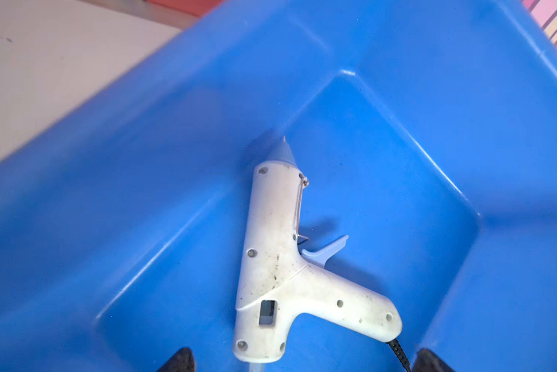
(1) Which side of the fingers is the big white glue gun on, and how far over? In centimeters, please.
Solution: Left: 1.1 cm.
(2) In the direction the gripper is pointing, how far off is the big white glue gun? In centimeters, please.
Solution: About 8.6 cm.
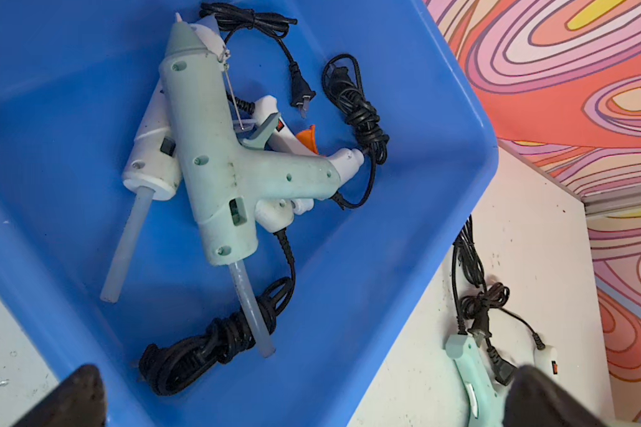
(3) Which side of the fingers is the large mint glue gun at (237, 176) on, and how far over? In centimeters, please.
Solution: Left: 4.7 cm.
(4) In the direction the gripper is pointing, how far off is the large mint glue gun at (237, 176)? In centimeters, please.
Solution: About 19.1 cm.
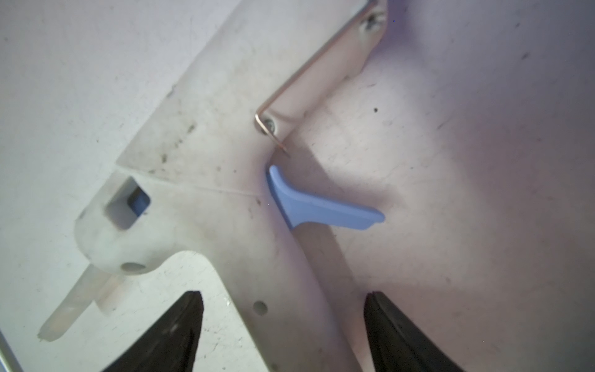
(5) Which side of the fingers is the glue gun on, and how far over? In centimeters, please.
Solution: Left: 3.2 cm.
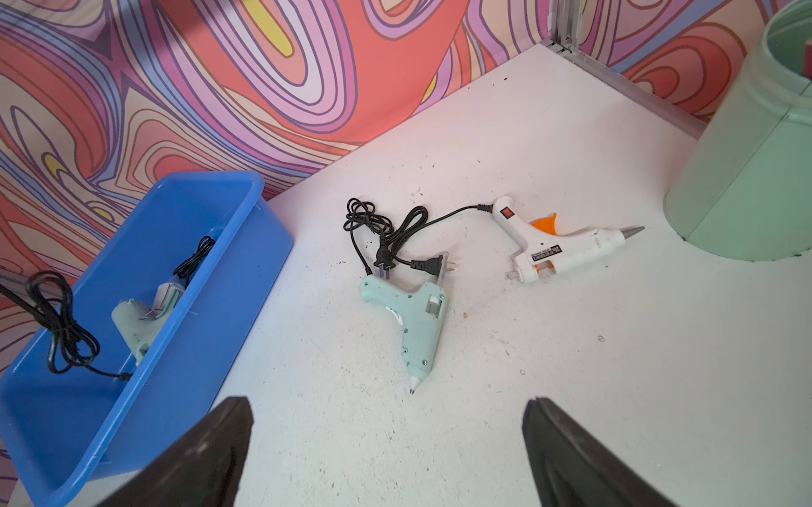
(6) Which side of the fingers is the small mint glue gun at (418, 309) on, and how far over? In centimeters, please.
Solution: Right: 2.9 cm.
